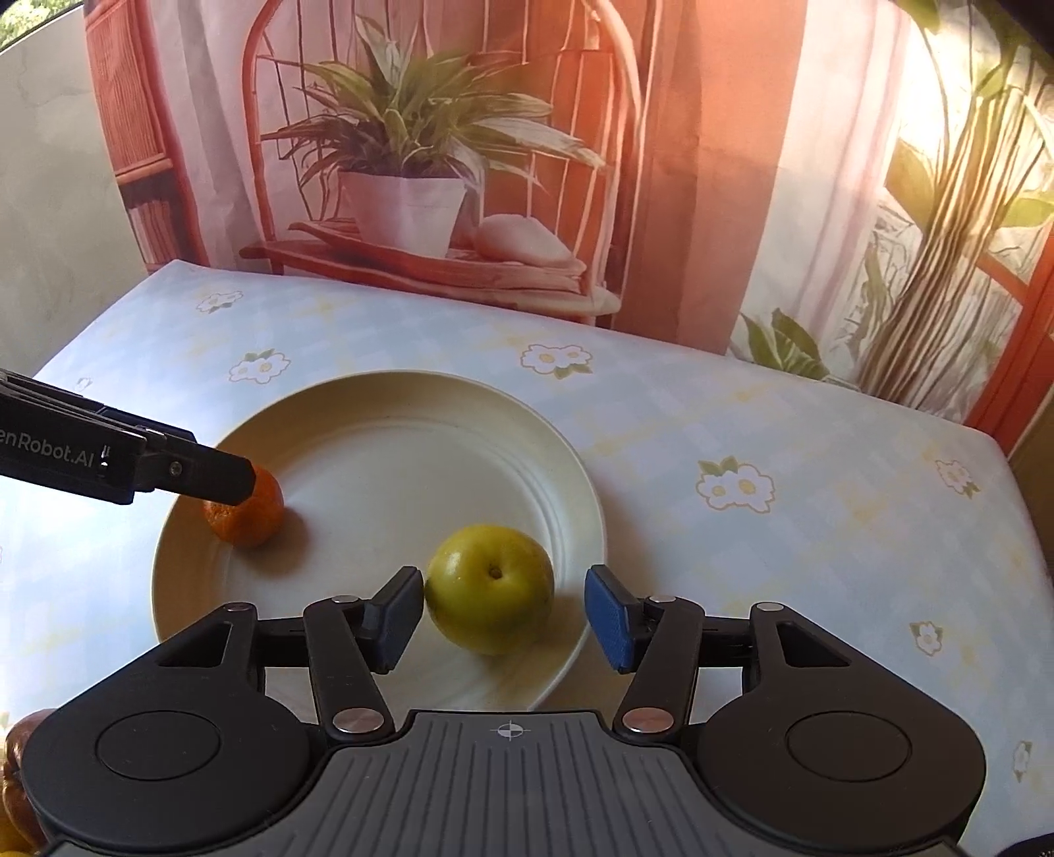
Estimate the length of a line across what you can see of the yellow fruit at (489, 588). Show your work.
Actual size ≈ 4.3 cm
Edges: (479, 652), (500, 526)
Apparent size = √((500 - 479)² + (652 - 526)²) = 128 px
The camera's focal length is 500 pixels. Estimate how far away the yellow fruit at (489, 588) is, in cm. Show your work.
Distance from the camera = focal length × actual size / apparent size = 500 × 4.3 / 128 = 16.8 cm
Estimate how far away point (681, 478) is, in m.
0.241
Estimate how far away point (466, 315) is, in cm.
34.5
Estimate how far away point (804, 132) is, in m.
0.256
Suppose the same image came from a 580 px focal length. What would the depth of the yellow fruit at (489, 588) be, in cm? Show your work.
Distance from the camera = focal length × actual size / apparent size = 580 × 4.3 / 128 = 19.5 cm
